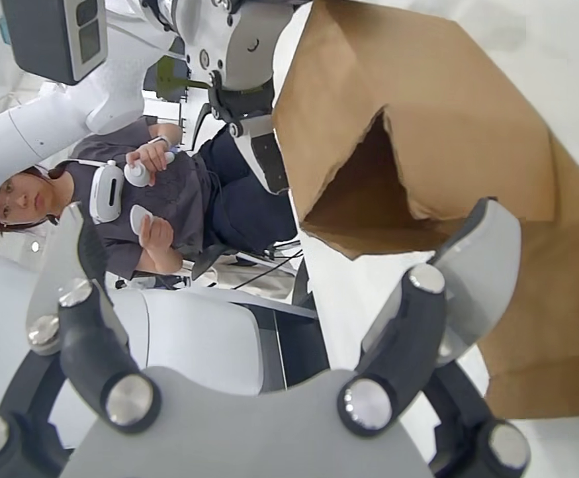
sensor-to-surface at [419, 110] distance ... 10 cm
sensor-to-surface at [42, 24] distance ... 11 cm
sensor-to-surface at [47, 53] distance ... 11 cm
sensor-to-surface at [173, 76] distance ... 92 cm
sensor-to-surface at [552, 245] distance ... 12 cm
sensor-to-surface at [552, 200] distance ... 12 cm
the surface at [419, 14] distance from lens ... 14 cm
